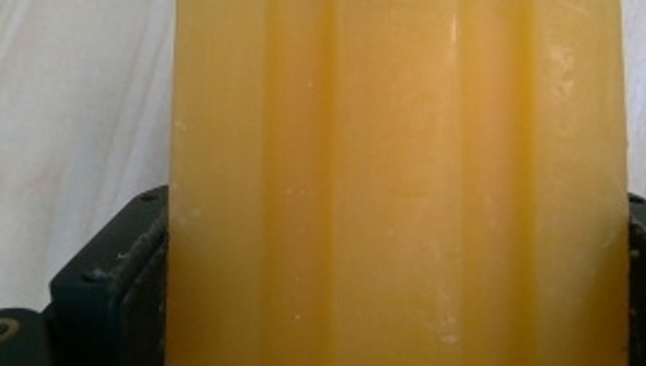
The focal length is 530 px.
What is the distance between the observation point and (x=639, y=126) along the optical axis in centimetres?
13.6

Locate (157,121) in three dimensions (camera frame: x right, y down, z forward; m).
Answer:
(-0.046, -0.017, 0.147)

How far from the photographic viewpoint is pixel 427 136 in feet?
0.24

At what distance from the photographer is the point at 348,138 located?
0.243 ft

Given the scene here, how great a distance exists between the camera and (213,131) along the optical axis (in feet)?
0.25

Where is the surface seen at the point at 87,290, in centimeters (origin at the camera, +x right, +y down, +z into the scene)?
(-2.9, 1.3, 6.5)

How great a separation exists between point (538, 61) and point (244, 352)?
2.37 inches

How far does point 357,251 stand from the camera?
0.07 meters

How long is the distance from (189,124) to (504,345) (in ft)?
0.18

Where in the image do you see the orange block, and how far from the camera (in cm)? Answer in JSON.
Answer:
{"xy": [398, 217], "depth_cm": 7.3}

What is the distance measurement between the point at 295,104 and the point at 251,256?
2.3 cm

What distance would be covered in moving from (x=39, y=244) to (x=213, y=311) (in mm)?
94

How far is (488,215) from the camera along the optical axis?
0.07m

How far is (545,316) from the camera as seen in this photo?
0.243 ft

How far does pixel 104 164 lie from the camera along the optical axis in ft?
0.48
